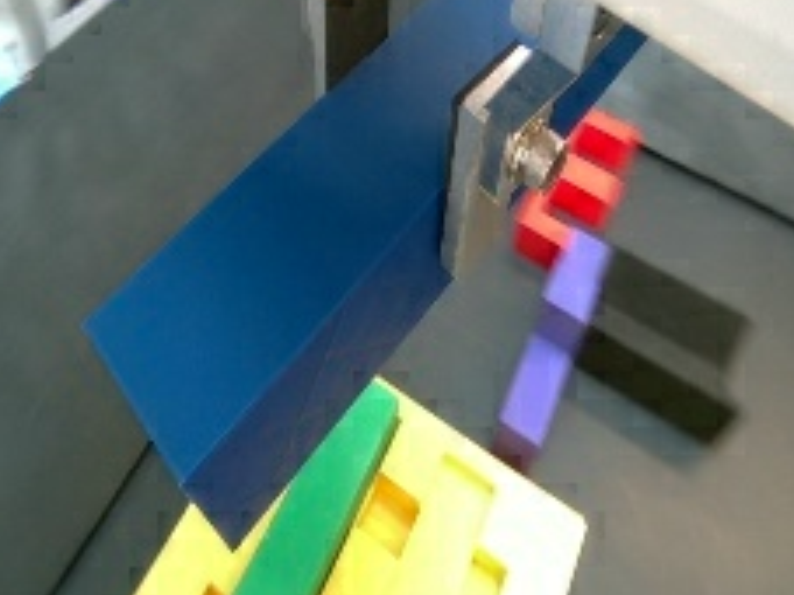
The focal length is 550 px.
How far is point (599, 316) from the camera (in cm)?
49.0
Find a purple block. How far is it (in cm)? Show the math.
Location: (540, 376)
Endpoints: (510, 396), (552, 411)
Size in pixels = √((552 − 510)² + (411 − 396)²) = 45 px
Actual size ≈ 3.0 cm
Depth = focal length × actual size ÷ size in pixels = 550 × 3.0 ÷ 45 = 36.7 cm
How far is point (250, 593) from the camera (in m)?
0.31
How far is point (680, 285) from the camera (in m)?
0.47
